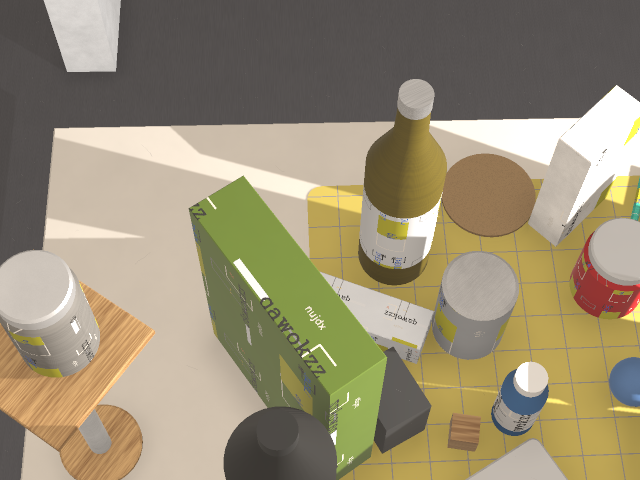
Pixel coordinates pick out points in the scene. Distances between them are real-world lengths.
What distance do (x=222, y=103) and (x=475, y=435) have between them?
144.5cm

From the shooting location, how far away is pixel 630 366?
1.105 metres

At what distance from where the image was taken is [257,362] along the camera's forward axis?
1040mm

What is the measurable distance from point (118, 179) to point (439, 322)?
39.7cm

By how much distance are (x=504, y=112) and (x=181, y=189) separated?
4.245 feet

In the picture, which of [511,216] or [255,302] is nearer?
[255,302]

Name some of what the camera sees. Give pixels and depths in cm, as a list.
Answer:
- can [474, 304]: 106.4 cm
- bottle [402, 191]: 102.2 cm

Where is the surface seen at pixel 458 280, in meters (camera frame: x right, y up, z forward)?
(0.132, -0.039, 1.075)

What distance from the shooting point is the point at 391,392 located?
1061 mm

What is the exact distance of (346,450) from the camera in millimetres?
1022

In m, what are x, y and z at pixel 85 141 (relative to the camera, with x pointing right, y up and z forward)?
(-0.266, 0.112, 1.274)

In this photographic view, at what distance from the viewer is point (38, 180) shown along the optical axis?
2315 millimetres

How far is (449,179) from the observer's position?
124.9 cm

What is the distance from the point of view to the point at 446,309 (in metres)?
1.083

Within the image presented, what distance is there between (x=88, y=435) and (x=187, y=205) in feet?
0.981

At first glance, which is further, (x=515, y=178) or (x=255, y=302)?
(x=515, y=178)

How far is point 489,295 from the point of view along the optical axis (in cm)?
106.8
